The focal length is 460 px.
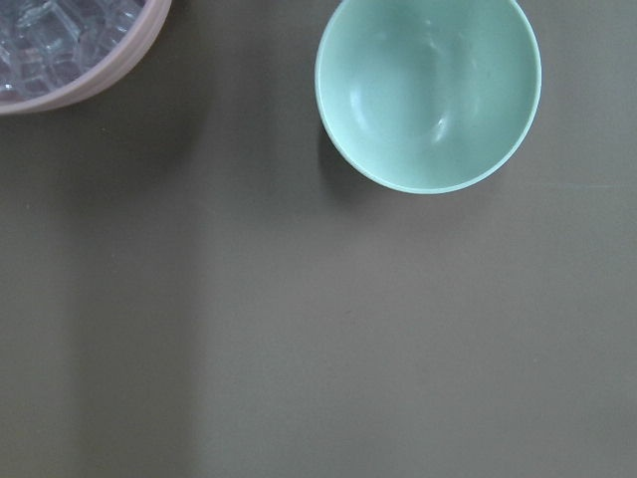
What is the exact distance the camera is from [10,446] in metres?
0.338

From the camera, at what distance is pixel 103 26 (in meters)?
0.259

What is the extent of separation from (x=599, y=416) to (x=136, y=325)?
1.199 feet

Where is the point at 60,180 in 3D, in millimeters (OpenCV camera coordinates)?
(-182, -40, 323)

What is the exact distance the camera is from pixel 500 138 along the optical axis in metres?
0.294

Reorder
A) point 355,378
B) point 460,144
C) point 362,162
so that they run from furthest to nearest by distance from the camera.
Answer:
point 355,378 > point 460,144 > point 362,162

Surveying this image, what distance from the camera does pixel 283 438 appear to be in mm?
350

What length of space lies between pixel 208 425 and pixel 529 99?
0.317 meters

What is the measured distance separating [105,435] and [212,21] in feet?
1.019

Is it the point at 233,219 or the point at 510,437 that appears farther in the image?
the point at 510,437

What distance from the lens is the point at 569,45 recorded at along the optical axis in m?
0.335

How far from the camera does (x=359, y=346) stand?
0.347 metres

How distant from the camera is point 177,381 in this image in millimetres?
341

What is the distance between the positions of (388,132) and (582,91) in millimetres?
149

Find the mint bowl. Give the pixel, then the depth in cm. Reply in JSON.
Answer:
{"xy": [428, 90], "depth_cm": 32.6}

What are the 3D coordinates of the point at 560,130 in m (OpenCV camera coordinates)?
(0.178, -0.079, 0.340)

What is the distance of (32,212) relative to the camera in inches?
12.75

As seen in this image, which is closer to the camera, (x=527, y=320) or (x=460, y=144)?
(x=460, y=144)
